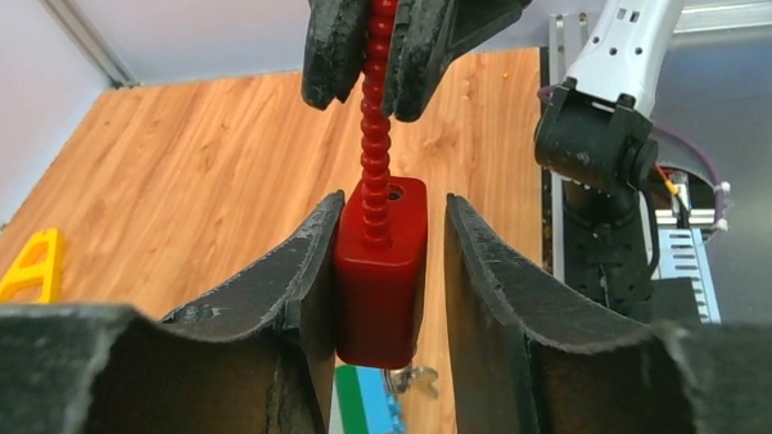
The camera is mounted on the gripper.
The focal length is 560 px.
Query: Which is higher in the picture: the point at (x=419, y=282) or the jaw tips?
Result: The jaw tips
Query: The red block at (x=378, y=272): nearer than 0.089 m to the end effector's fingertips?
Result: Yes
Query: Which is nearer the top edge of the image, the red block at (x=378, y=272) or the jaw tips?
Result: The jaw tips
